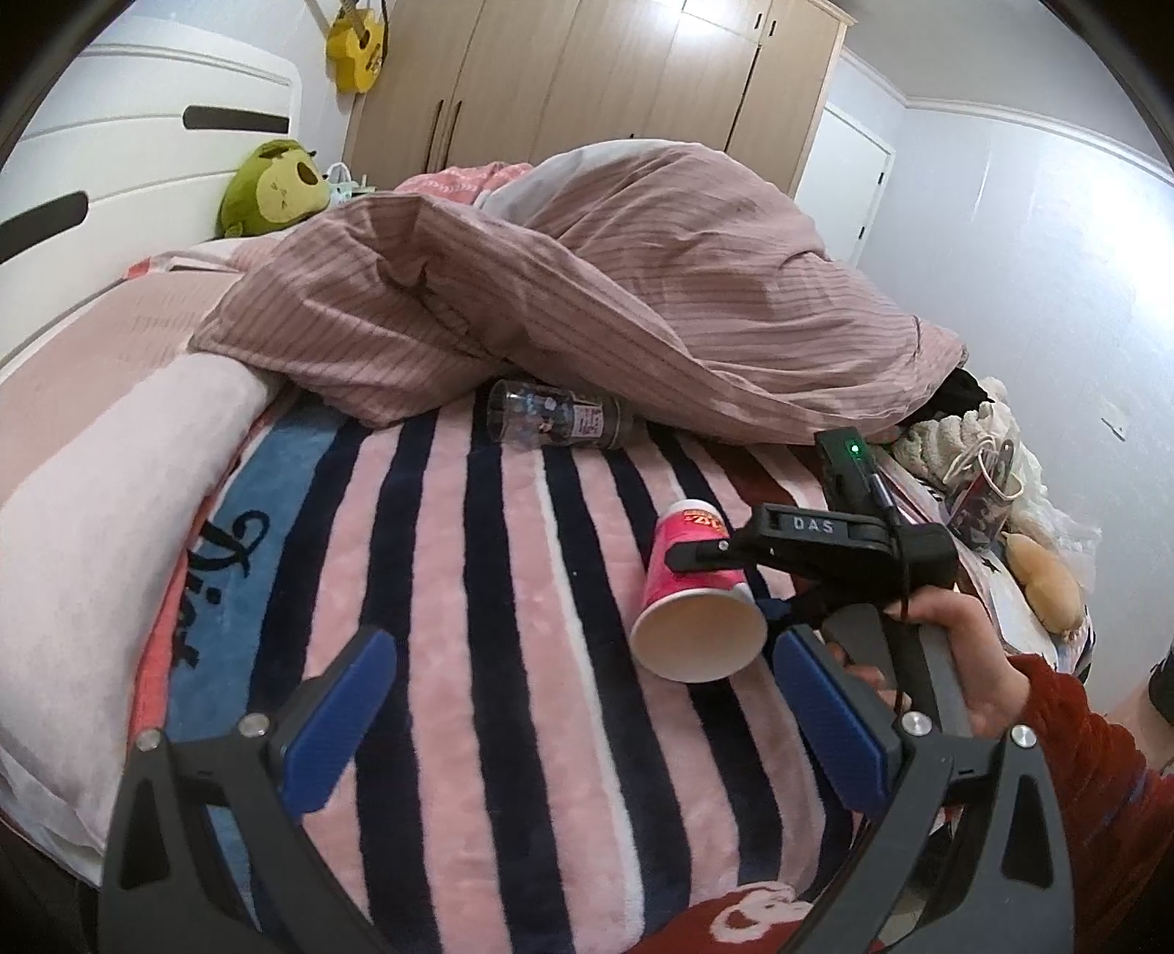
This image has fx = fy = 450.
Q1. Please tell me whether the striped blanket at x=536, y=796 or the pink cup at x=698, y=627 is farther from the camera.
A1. pink cup

